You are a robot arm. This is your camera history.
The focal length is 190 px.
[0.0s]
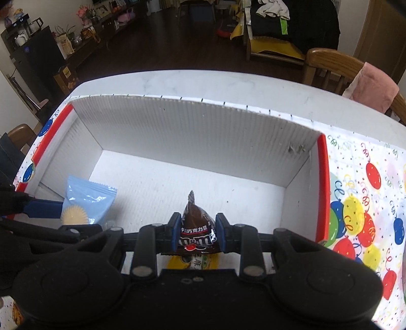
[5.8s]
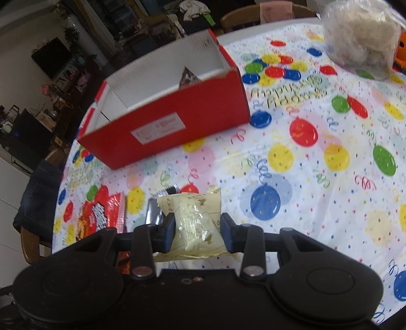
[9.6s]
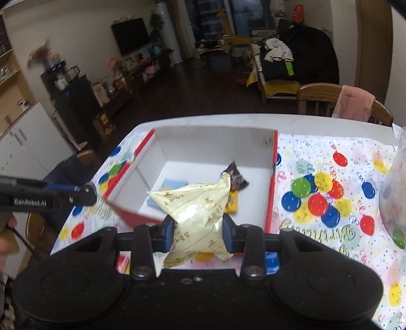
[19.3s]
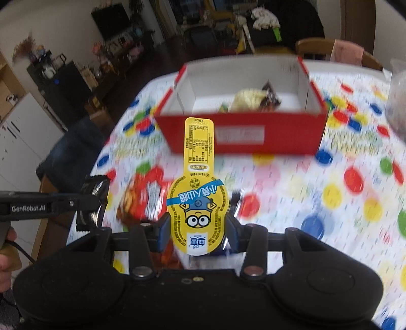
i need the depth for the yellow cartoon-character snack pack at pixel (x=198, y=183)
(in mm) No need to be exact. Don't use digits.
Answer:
One hundred forty millimetres.
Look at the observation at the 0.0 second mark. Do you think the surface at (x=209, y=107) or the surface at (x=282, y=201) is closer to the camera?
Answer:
The surface at (x=209, y=107).
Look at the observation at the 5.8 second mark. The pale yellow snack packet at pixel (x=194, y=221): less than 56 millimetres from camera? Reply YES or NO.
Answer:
NO.
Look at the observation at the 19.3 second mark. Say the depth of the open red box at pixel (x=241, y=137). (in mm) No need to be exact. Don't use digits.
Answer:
Three hundred one millimetres.
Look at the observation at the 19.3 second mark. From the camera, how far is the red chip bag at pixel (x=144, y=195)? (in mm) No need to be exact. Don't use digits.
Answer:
Three hundred thirteen millimetres.
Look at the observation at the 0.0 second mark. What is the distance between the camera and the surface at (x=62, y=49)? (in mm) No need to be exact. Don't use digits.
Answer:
One thousand four hundred thirty-eight millimetres.
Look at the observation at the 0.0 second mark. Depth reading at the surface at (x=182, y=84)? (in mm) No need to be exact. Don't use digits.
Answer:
Three hundred thirty-six millimetres.
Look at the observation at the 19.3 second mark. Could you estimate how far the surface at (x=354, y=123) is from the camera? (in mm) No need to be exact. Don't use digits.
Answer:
Three hundred eleven millimetres.
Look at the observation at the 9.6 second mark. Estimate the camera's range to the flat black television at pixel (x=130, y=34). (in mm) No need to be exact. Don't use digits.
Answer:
Two thousand eight hundred sixty millimetres.
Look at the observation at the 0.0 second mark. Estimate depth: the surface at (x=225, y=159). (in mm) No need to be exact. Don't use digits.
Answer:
Two hundred nine millimetres.
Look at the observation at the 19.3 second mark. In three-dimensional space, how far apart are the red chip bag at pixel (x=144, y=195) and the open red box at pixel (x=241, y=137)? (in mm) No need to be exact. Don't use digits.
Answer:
One hundred eighty-nine millimetres.
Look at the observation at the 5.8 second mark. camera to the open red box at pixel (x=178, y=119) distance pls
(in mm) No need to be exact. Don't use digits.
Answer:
Two hundred sixty-nine millimetres.
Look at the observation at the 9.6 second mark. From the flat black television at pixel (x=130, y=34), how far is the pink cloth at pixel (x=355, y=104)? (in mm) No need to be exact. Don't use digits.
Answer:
Three thousand nine hundred sixty-three millimetres.
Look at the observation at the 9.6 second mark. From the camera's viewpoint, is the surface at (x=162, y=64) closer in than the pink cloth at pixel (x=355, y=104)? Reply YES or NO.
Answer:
NO.
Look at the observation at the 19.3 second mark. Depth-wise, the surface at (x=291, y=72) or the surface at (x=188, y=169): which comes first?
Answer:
The surface at (x=188, y=169).
